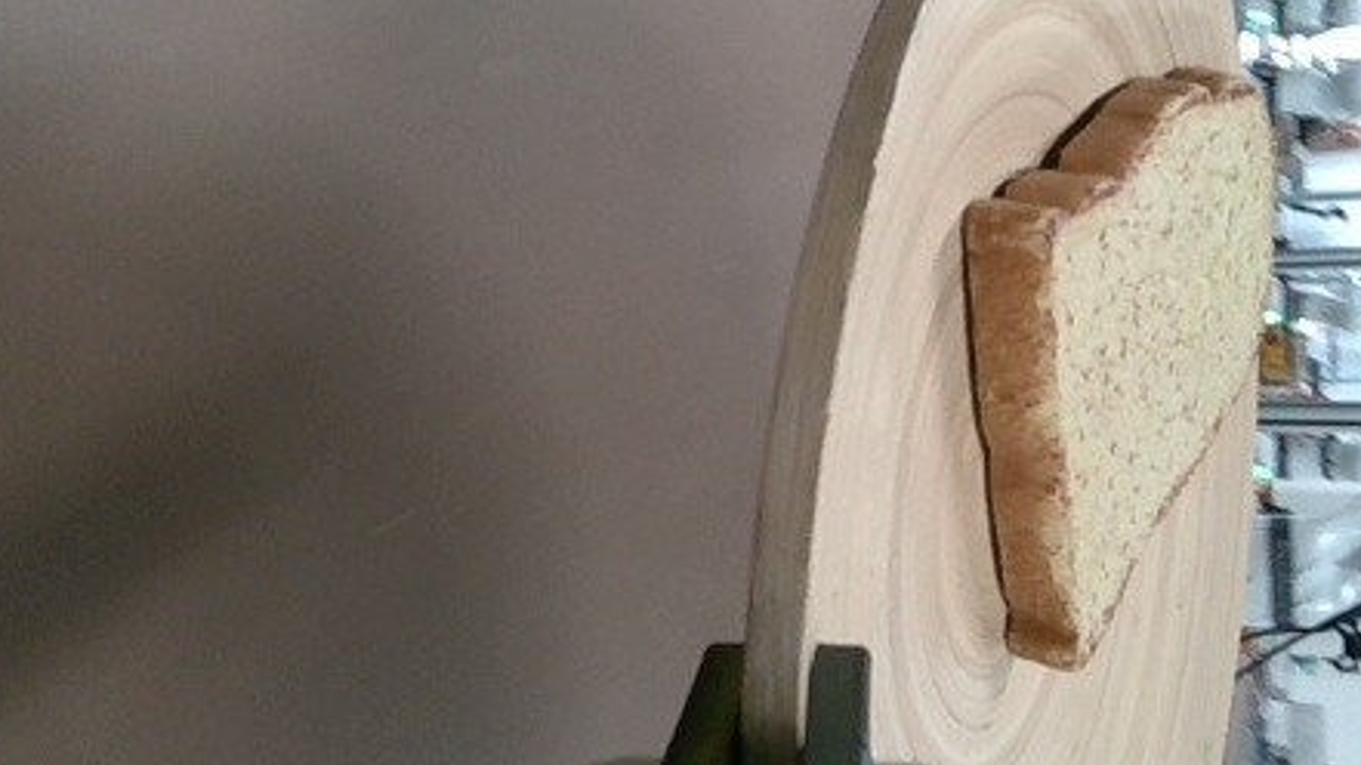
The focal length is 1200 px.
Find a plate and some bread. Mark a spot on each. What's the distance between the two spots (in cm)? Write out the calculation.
Plate: pixel (1001, 53), depth ~ 22.6 cm
Bread: pixel (1124, 331), depth ~ 26.9 cm
Offset in the image plane ~ 6.3 cm
Depth offset = 26.9 - 22.6 = 4.3 cm
Distance = sqrt(offset in the image plane**2 + depth offset**2) = sqrt(6.3**2 + 4.3**2) = 7.6 cm
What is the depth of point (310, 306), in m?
0.299
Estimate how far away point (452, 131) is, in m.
0.350
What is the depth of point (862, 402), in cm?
20.1
